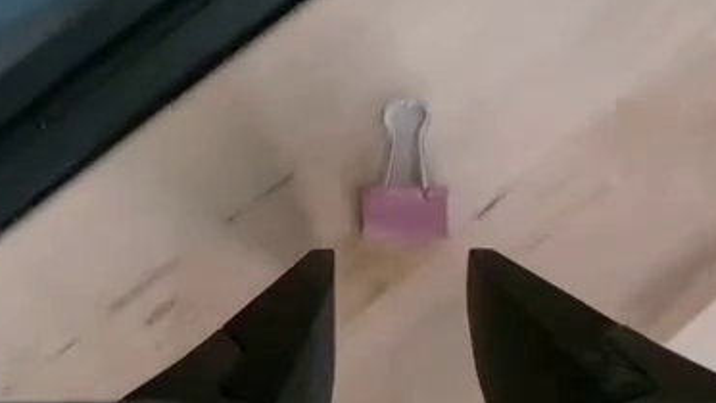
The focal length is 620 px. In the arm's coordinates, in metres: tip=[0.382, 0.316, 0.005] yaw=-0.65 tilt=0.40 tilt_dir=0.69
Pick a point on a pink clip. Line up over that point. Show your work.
Pink clip: at (402, 198)
Going straight down, the gripper lands at: (404, 268)
Offset right in the image ~ -0.001 m
Offset up in the image ~ 0.013 m
Image right, in the arm's axes = (cos(yaw), sin(yaw)) = (cos(-0.65), sin(-0.65)) = (0.796, -0.605)
Image up, in the arm's axes = (-sin(yaw), cos(yaw)) = (0.605, 0.796)
Move = offset right * image right + offset up * image up = -0.001 * (0.796, -0.605) + 0.013 * (0.605, 0.796) = (0.007, 0.011) m
Goal = tip + move = (0.382, 0.316) + (0.007, 0.011) = (0.389, 0.327) m
Length of the move = sqrt(0.007**2 + 0.011**2) = 0.013 m
Lined up to begin with (within 0.02 m)? 0.013 < 0.02, so yes
